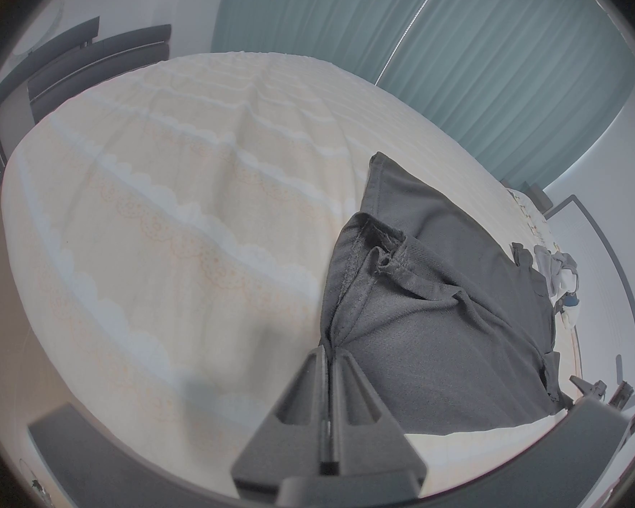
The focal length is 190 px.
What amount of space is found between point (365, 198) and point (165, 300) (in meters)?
0.174

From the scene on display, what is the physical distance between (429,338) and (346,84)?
745 millimetres

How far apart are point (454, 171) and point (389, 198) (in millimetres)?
388

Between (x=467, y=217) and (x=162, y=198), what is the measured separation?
0.367m

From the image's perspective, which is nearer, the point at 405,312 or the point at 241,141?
the point at 405,312

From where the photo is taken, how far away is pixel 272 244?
120 millimetres

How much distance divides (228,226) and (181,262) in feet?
0.119

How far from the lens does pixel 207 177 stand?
12.4 cm

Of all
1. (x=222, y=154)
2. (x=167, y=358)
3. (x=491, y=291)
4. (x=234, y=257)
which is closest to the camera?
(x=167, y=358)

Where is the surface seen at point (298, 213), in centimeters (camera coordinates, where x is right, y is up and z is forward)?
(-1.5, 3.1, 14.0)

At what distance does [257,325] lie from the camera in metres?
0.093

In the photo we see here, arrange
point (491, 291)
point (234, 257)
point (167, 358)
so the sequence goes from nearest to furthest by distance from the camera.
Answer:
point (167, 358) → point (234, 257) → point (491, 291)

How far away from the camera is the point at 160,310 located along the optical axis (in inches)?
3.06

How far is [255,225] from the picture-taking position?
0.401 feet

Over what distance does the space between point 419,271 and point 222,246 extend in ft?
0.493

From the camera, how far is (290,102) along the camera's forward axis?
0.243 meters

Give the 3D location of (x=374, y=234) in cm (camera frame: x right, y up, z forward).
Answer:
(4.6, 1.5, 14.6)

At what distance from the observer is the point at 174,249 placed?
9.5cm

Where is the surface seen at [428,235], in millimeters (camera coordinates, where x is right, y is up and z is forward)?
(117, 20, 178)

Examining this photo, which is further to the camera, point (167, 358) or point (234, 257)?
point (234, 257)

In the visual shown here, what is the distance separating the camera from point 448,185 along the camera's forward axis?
308 mm

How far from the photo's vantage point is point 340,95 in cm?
36.6

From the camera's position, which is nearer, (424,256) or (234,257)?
(234,257)
